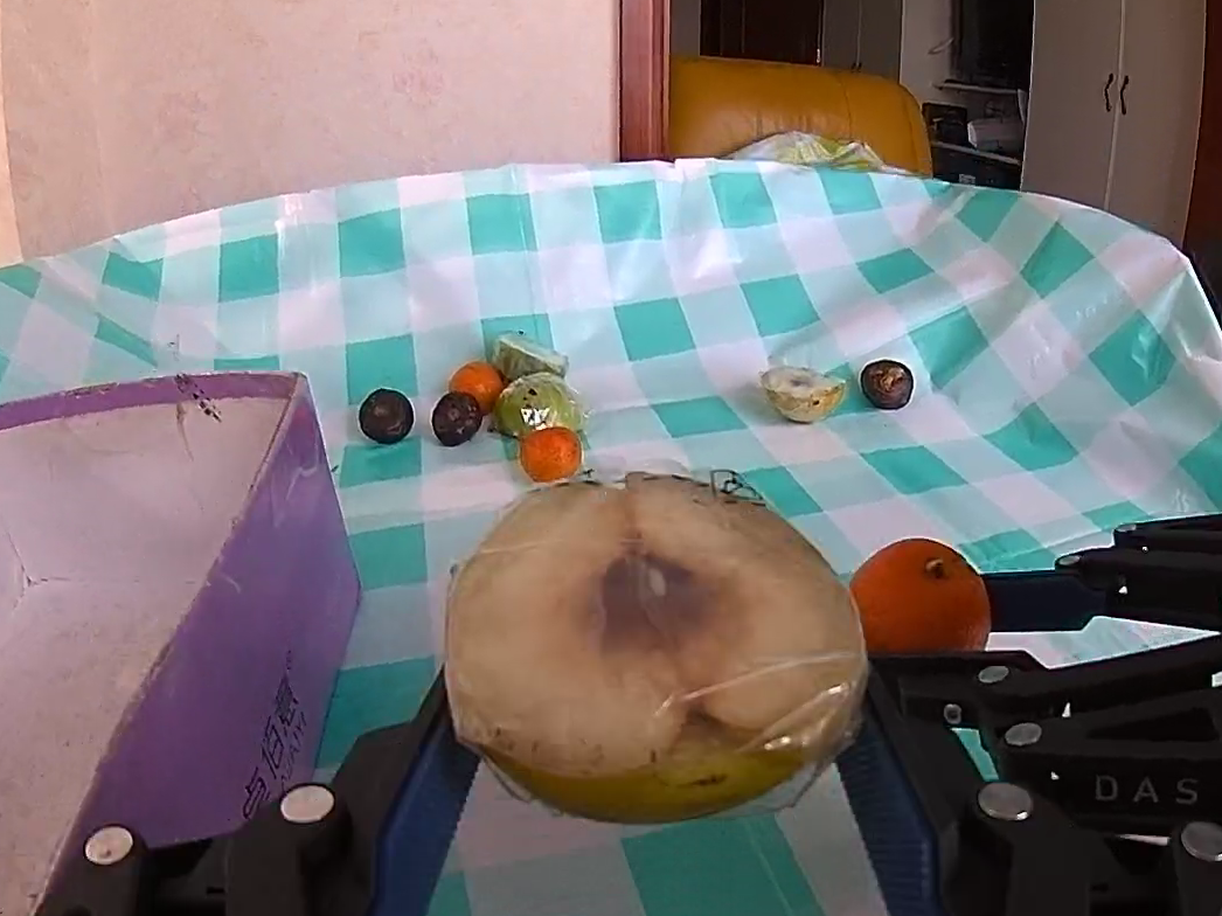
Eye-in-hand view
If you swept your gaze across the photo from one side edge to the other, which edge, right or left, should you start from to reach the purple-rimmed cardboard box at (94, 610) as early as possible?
left
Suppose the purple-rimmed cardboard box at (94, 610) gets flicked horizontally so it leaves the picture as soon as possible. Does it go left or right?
left
